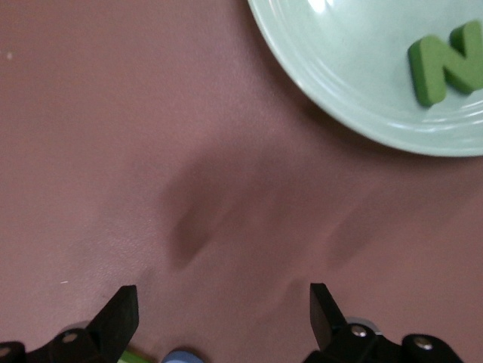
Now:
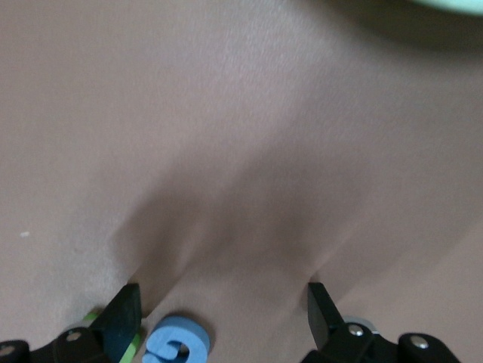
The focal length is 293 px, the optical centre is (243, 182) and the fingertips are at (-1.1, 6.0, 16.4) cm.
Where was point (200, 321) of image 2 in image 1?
[197, 354]
